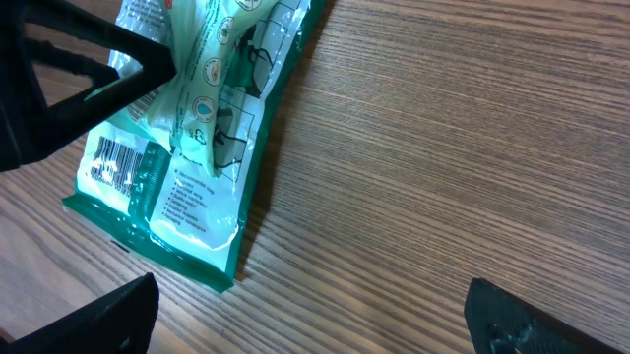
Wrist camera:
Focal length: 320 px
Query: Looking at this photo, which direction (right or left) should the gripper shift to avoid the barcode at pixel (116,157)?
Result: Right.
Query: Centring the green packet horizontally in the frame: does it need to travel right or left?
Result: Right.
